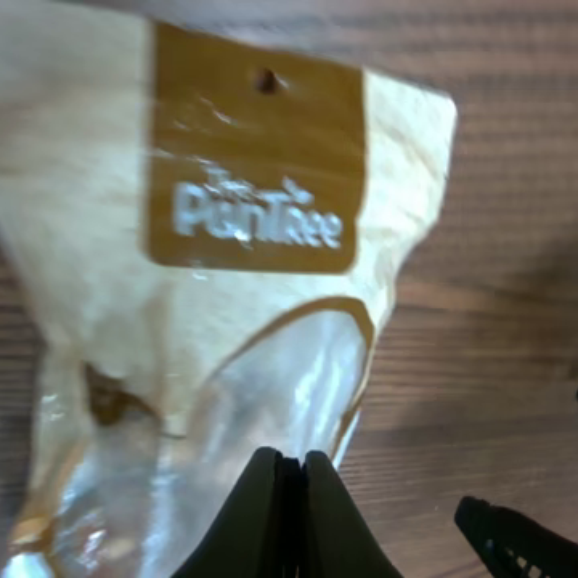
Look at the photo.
Is the gripper lined up with the snack bag located at (204, 174) to within 30 mm? Write 1 for yes and 0 for no.
Answer: 0
The snack bag located at (204, 174): still ahead of the fingertips after they advance 50 mm in the direction they face? Write 1 for yes and 0 for no.
Answer: 1
